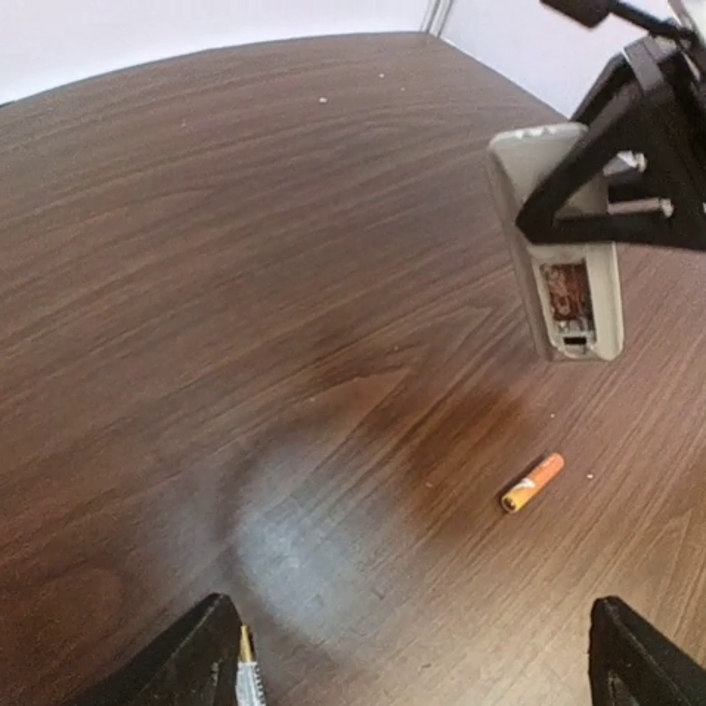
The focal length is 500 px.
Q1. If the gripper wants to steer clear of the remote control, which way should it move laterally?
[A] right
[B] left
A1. [B] left

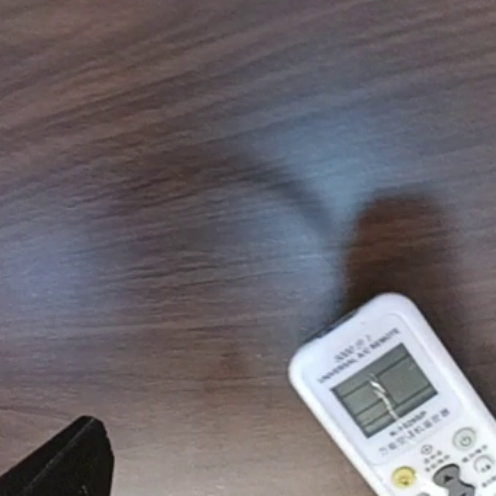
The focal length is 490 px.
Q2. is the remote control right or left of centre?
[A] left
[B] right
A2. [B] right

